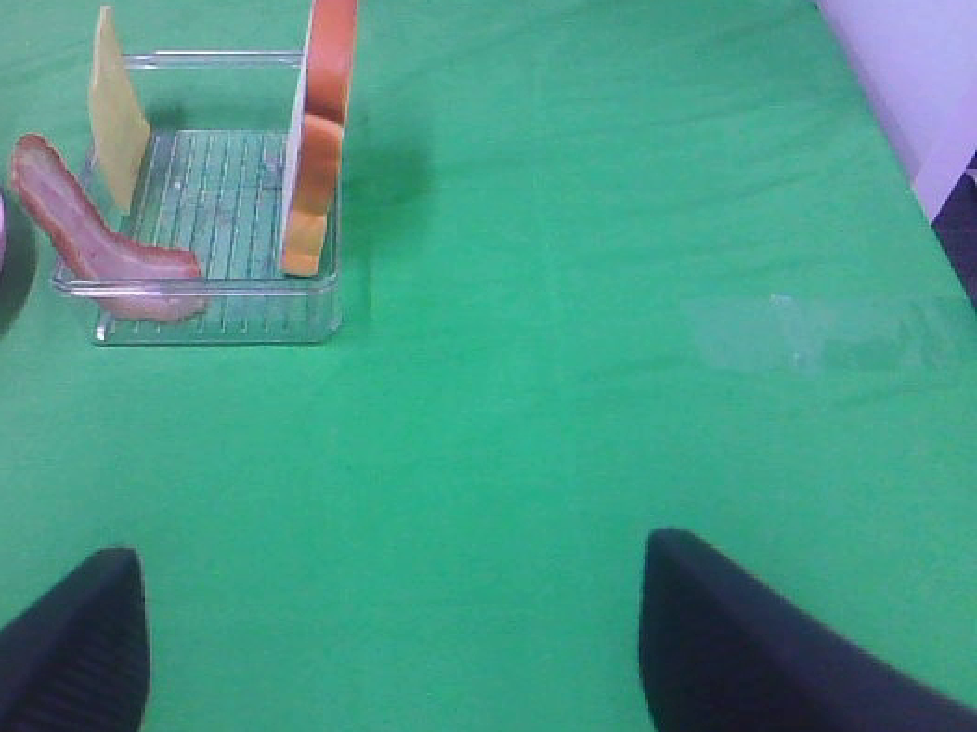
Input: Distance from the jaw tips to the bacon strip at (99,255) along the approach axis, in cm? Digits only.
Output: 33.8
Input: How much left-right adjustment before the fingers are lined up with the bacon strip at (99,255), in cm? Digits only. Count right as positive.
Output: -12.9
